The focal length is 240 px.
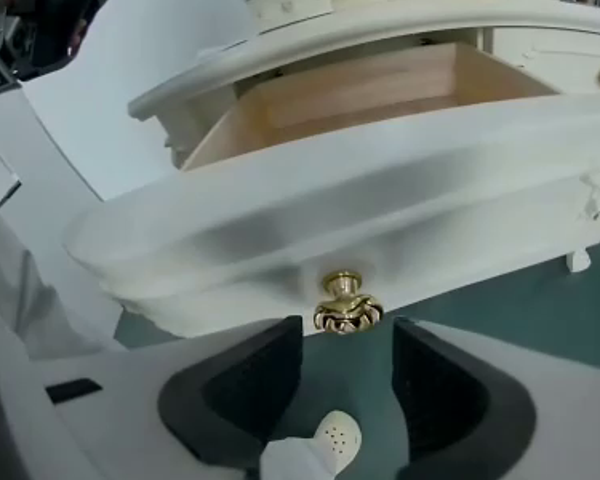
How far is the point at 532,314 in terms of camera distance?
1.640 feet

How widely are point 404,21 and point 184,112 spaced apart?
296 mm

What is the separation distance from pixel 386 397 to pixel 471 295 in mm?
385

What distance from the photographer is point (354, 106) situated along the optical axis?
303 millimetres

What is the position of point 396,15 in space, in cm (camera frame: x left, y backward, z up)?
(-8.5, -15.9, 21.8)

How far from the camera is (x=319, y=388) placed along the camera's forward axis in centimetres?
65.5

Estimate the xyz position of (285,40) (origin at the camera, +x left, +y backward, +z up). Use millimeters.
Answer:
(23, -192, 194)

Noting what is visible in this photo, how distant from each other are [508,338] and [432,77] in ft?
2.27

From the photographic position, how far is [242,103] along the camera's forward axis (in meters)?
0.27

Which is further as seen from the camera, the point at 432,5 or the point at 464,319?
the point at 464,319

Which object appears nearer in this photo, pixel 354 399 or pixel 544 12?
pixel 544 12

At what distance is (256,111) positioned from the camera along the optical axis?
30.4 centimetres

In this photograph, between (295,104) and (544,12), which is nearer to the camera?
(544,12)

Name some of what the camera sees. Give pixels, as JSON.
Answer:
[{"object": "brass knob", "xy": [346, 303]}, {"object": "white bench", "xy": [559, 53]}, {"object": "drawer", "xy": [364, 204]}]

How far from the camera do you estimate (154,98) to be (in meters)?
0.27

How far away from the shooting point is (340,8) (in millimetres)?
358

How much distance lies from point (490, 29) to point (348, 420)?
2.753ft

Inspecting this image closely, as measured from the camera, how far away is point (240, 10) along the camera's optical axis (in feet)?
1.52
